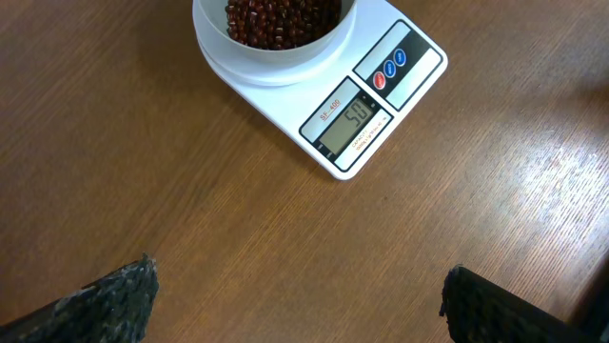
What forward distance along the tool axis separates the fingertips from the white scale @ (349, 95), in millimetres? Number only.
206
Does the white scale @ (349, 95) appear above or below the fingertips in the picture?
above
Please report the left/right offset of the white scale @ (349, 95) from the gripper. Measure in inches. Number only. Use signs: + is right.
1.6
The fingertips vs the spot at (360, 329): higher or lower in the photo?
higher
